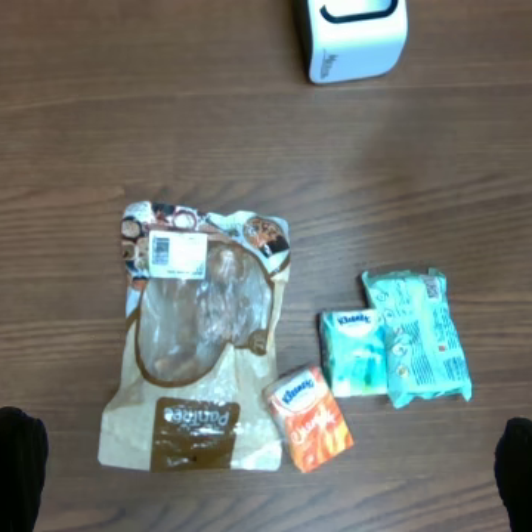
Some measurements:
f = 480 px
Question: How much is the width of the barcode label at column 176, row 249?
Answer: 4.7cm.

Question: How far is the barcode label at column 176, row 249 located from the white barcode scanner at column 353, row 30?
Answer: 24.6cm.

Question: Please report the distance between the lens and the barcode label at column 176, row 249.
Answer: 41.0cm.

